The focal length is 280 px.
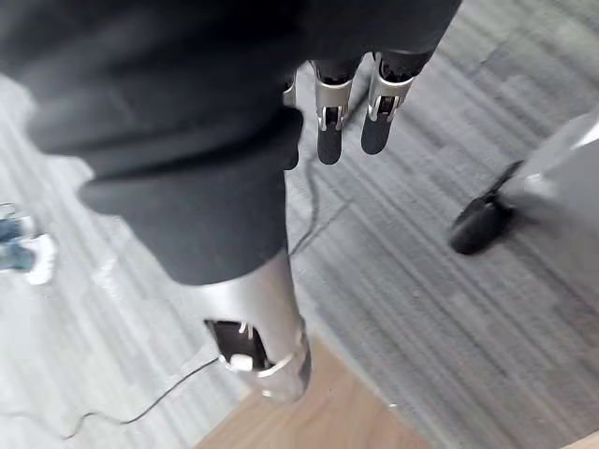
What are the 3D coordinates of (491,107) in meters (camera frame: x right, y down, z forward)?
(0.357, -0.229, 0.500)

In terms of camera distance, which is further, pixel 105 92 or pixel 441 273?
pixel 441 273

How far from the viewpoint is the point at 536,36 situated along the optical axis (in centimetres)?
46.4

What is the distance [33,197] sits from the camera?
1.275 meters

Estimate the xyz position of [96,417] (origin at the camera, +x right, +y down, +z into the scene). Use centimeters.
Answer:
(-80.6, 75.6, 116.6)

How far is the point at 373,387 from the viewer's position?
0.623 metres

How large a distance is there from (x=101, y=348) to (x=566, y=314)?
1.397 m

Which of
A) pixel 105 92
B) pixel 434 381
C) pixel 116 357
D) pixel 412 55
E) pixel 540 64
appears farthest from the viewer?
pixel 116 357

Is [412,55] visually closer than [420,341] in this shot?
Yes

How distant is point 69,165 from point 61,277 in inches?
18.90

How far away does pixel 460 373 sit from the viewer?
549mm

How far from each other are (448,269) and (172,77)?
0.608 metres

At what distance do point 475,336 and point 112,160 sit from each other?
65.0cm

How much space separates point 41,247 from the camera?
1153 millimetres

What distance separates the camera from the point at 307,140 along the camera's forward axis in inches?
25.95

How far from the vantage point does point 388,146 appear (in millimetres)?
582

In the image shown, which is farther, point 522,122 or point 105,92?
point 522,122

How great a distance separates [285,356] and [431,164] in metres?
0.571

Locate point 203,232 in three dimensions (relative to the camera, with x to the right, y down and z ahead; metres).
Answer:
(-0.016, -0.001, 0.053)

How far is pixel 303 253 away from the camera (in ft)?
2.234

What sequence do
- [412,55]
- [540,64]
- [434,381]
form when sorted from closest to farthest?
[412,55], [540,64], [434,381]

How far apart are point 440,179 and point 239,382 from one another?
28.26 inches

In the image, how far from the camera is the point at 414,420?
591 millimetres
